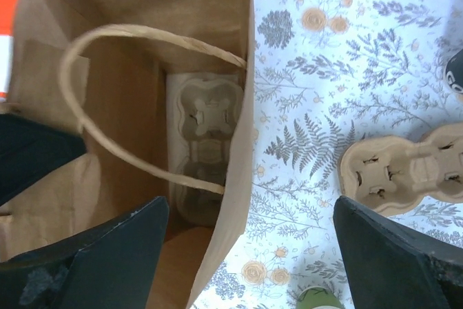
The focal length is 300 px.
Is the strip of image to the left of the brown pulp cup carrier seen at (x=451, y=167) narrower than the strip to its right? no
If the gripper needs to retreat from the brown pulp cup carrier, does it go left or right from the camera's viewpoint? left
